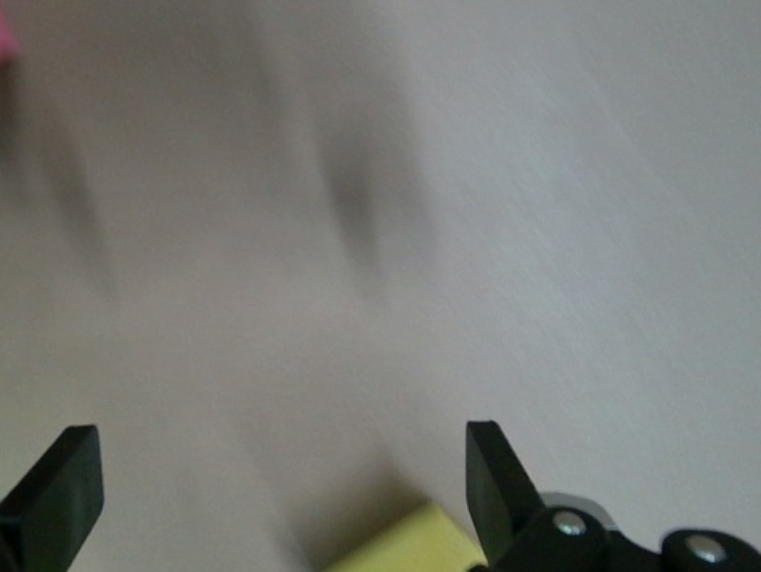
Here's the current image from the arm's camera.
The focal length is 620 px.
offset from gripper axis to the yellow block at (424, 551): Right: 2.0 inches and down: 3.5 inches.
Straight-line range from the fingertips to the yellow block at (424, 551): 5.0 inches.
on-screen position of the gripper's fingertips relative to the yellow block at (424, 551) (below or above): Above.
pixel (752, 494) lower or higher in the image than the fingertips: Lower.
